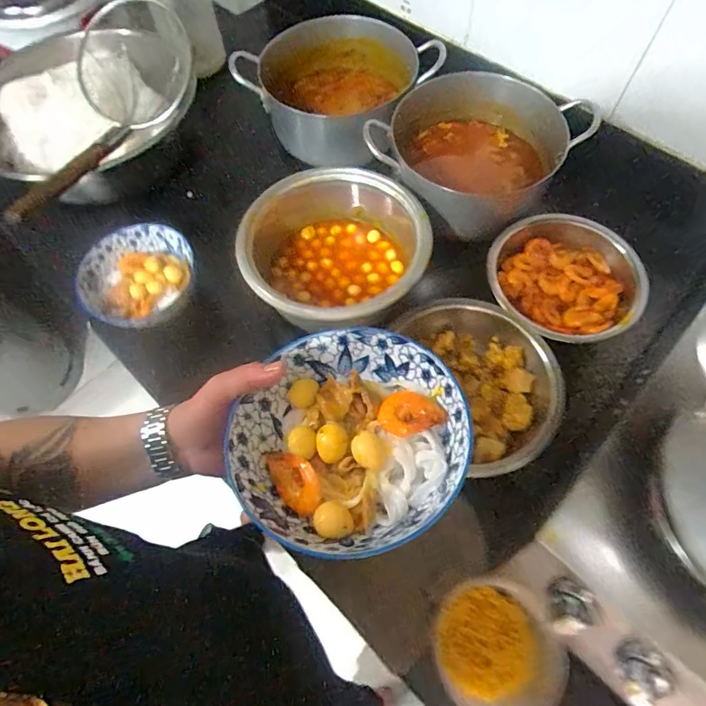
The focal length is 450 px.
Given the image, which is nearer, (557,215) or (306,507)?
(306,507)

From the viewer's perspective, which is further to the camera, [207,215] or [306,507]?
[207,215]

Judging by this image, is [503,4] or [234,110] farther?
[503,4]

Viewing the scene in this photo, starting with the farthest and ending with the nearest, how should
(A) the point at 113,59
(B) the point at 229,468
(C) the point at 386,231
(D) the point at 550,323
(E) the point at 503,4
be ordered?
(E) the point at 503,4 → (A) the point at 113,59 → (C) the point at 386,231 → (D) the point at 550,323 → (B) the point at 229,468

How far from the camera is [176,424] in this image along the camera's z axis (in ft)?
1.17

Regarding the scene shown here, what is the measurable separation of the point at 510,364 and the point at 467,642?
0.35 m

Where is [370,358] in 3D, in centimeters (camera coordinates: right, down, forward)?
(1.5, 0.5, 38.4)

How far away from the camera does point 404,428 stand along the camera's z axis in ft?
1.12

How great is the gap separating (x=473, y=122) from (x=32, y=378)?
129.6 centimetres

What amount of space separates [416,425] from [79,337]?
1228 mm

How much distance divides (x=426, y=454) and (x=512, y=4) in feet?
3.49

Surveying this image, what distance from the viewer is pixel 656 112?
0.73m

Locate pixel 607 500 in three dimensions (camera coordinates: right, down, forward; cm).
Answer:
(33.2, 19.3, 58.5)

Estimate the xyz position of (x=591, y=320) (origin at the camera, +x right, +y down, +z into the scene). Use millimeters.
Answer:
(351, -47, 660)

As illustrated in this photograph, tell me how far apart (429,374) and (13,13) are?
3.457ft

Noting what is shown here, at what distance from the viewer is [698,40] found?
0.64m

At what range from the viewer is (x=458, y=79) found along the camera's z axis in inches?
29.11

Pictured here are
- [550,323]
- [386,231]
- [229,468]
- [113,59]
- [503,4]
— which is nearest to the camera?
[229,468]

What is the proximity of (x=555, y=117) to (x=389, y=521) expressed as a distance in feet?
2.42

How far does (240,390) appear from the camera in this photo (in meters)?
0.34

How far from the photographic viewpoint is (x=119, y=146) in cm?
72.7

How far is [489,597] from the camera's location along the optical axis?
0.52m

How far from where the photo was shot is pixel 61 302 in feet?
3.86
